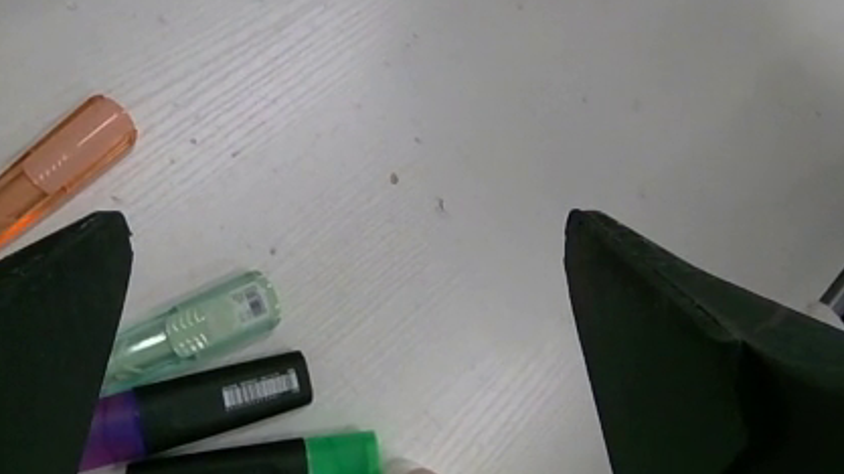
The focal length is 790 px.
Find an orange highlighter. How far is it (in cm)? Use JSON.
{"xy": [86, 144], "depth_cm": 34.0}
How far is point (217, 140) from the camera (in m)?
0.369
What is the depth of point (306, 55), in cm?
39.5
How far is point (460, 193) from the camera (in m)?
0.400
